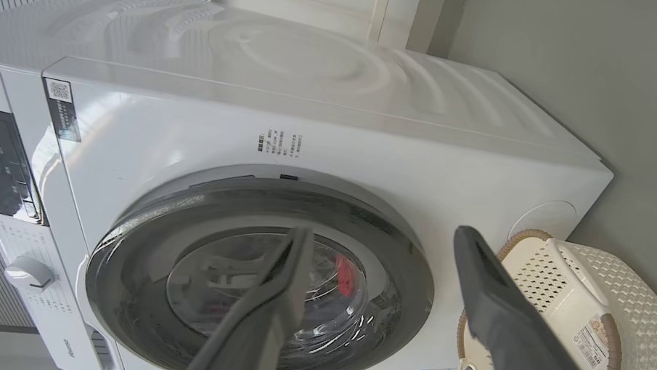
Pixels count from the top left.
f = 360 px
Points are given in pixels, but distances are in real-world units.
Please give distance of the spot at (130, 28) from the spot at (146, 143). 200 mm
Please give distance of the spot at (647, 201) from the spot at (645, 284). 108 mm
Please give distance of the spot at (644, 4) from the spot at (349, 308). 647 mm
